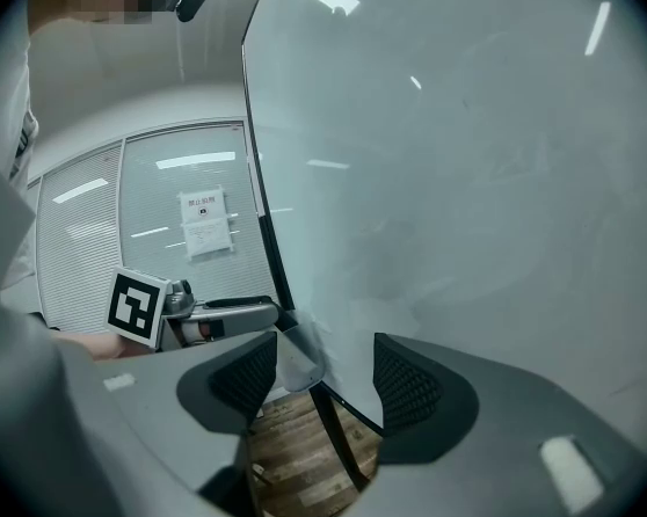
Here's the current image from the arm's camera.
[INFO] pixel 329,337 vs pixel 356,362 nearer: pixel 356,362
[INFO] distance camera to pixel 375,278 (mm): 125
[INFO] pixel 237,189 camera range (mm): 1200
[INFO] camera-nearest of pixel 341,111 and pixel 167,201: pixel 341,111
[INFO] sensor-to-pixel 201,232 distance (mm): 1064
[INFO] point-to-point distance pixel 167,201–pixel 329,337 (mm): 1444
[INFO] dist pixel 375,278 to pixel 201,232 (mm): 1304
